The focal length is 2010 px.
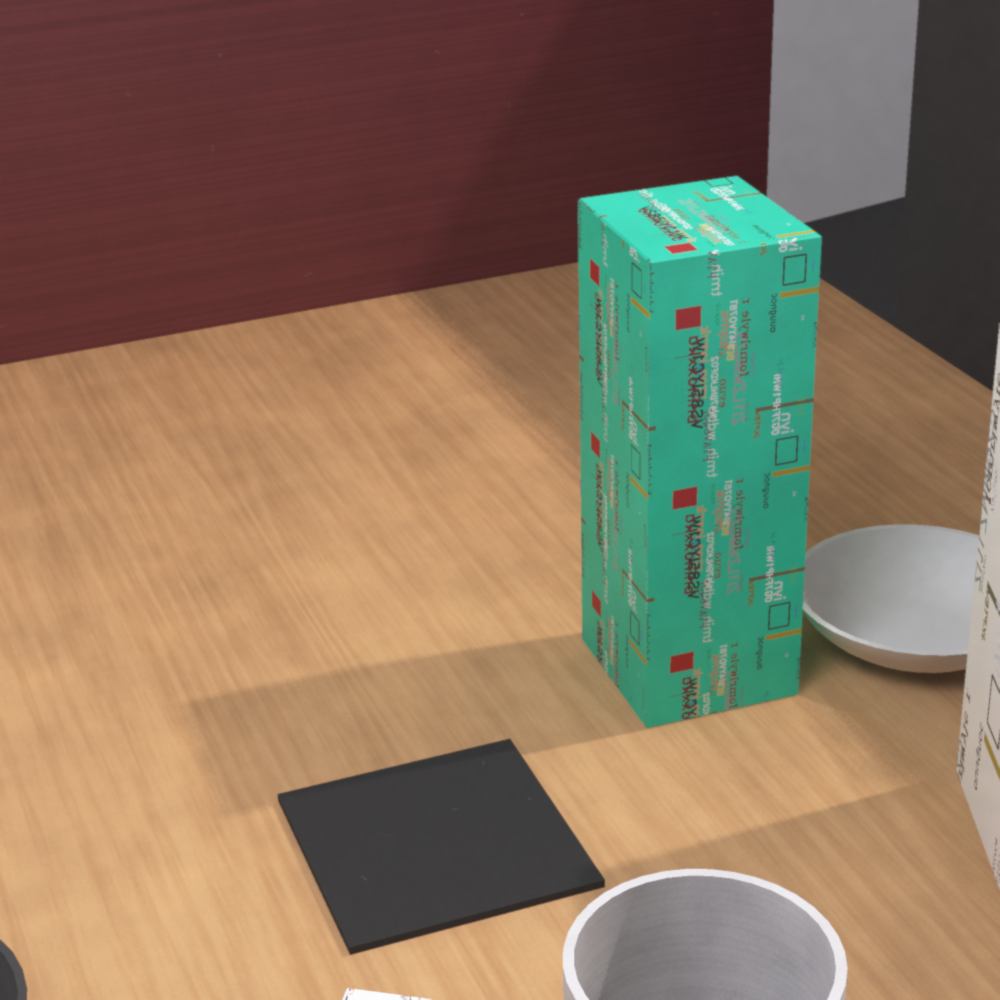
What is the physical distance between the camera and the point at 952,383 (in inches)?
43.56

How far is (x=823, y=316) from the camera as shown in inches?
47.01

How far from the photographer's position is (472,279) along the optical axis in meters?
1.258

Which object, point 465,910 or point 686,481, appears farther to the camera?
point 686,481

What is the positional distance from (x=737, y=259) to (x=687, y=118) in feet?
1.814

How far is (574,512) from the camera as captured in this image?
98.7 cm

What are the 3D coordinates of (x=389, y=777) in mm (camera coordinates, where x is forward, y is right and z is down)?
(791, -43, 109)

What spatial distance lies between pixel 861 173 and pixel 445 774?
340.7 centimetres

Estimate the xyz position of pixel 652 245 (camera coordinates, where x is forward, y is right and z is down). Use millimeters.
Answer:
(739, 56, -94)

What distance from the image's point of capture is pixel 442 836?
757mm

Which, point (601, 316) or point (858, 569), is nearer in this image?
point (601, 316)

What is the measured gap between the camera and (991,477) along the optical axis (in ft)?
2.355

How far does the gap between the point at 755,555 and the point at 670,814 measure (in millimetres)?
109

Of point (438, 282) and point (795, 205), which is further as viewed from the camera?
point (795, 205)

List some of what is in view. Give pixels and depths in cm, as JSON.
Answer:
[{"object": "bowl", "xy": [895, 595], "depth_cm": 90.1}]

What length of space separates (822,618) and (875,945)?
201 millimetres

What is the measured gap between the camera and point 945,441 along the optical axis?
104.4 centimetres

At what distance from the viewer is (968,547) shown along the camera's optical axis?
2.964 ft
